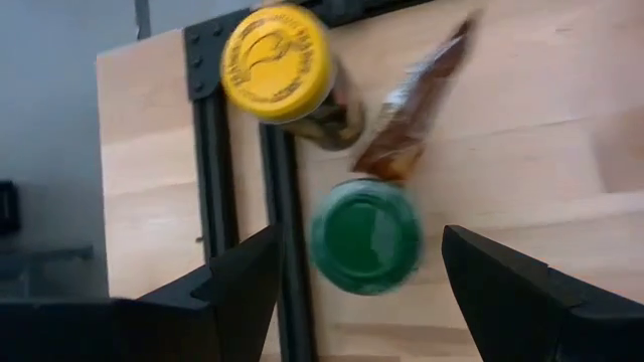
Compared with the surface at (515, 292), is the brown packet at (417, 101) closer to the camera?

No

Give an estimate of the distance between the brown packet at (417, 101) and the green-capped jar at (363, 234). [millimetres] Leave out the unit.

56

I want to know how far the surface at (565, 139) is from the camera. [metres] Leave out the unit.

0.198

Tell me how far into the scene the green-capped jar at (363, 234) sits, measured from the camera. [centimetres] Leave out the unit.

12.5

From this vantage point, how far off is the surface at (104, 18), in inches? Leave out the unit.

57.7

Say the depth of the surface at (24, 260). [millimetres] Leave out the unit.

1280

